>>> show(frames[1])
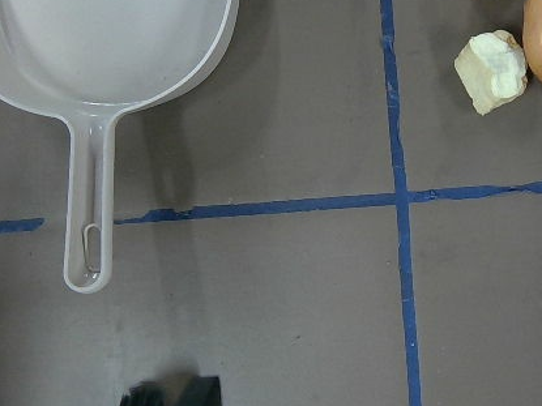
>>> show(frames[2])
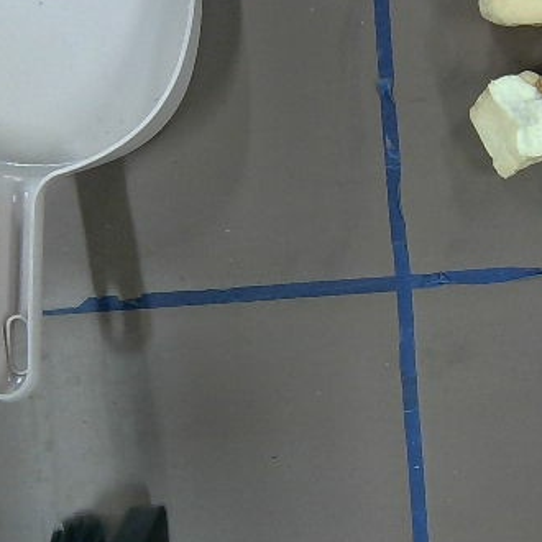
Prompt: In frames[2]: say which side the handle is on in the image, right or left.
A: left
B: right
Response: A: left

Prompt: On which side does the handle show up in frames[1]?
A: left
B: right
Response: A: left

